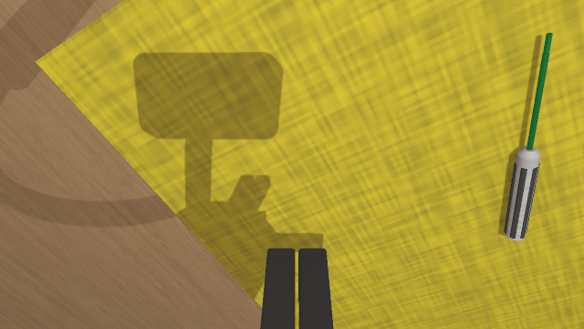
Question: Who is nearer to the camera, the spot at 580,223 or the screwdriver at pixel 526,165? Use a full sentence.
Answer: Between the spot at 580,223 and the screwdriver at pixel 526,165, the one that comes first in depth is the screwdriver at pixel 526,165.

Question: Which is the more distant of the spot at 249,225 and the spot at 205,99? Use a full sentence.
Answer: Between the spot at 249,225 and the spot at 205,99, the more distant from the lens is the spot at 249,225.

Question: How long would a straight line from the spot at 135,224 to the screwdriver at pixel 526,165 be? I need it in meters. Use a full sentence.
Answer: Going straight from the spot at 135,224 to the screwdriver at pixel 526,165 covers 1.447 m.

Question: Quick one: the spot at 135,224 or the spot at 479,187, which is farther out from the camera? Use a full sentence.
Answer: Measured from the camera, the farther of the spot at 479,187 and the spot at 135,224 is the spot at 135,224.

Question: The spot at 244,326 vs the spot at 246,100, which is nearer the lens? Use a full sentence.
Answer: In this photo, of the spot at 244,326 and the spot at 246,100, the one closer to the camera is the spot at 246,100.

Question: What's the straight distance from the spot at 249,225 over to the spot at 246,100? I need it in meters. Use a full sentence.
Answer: In the real scene, the spot at 249,225 and the spot at 246,100 are separated by 0.097 m, point to point.

